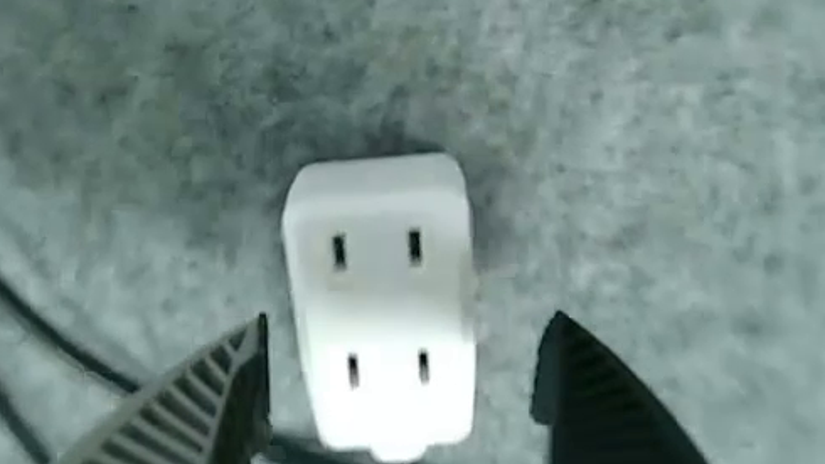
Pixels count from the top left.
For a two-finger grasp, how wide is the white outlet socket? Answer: About 0.028 m across.
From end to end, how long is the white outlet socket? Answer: It's about 0.055 m long.
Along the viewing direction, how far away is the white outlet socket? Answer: Its depth is about 0.121 m.
